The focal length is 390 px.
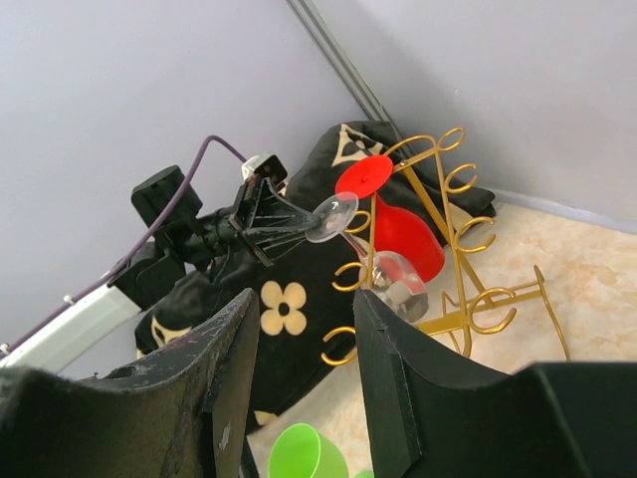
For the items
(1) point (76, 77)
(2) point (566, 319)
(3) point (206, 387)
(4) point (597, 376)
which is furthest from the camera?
(1) point (76, 77)

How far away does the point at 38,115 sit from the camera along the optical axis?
2.196 ft

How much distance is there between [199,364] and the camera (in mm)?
78

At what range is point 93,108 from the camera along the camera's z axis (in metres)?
0.697

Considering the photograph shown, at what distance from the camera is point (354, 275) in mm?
717

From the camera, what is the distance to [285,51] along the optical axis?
2.602ft

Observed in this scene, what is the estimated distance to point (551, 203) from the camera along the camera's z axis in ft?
2.260

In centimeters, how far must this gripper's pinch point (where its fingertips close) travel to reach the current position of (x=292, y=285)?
56.3

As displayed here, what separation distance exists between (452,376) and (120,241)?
2.704 feet

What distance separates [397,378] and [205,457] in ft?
0.129

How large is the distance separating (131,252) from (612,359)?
620 millimetres

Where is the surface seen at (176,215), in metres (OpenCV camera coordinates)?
(-0.171, -0.032, 0.471)

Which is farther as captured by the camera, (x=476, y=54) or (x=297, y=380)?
(x=297, y=380)

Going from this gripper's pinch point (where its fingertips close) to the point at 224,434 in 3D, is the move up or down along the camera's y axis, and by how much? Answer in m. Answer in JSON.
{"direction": "down", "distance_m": 0.023}

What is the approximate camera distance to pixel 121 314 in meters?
0.486

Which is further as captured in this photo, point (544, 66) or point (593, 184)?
point (593, 184)

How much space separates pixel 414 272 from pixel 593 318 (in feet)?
0.917

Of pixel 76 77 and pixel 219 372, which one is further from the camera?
pixel 76 77

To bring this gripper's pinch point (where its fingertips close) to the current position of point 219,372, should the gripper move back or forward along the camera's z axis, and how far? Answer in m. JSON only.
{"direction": "back", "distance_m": 0.066}

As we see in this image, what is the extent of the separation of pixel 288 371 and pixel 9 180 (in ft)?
1.980

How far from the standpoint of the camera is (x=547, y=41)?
1.514 feet

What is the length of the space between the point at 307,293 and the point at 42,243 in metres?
0.507

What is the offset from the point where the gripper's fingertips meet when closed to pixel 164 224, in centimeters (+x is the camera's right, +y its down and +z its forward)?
(-18.5, -4.2, 32.8)

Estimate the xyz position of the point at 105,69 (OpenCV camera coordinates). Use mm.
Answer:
(-379, -308, 686)

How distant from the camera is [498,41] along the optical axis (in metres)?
0.515

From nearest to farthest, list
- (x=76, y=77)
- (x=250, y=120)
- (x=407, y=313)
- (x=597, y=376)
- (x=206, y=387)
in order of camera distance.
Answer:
(x=597, y=376)
(x=206, y=387)
(x=407, y=313)
(x=76, y=77)
(x=250, y=120)

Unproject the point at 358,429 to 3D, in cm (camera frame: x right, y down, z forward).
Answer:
(6.7, 30.9, 63.9)
